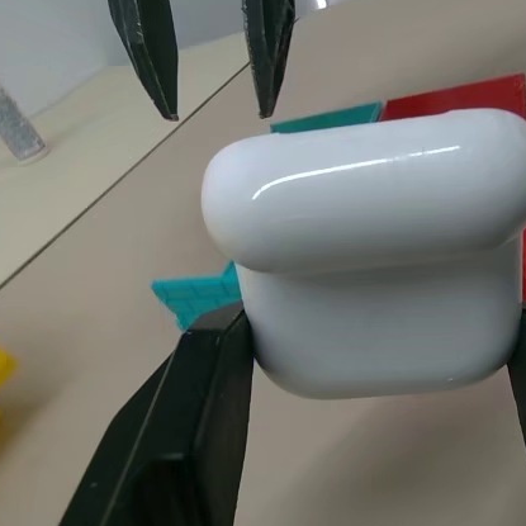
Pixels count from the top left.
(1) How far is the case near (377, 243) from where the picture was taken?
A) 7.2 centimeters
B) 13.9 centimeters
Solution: A
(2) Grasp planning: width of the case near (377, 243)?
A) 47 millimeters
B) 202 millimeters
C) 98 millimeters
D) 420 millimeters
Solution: A
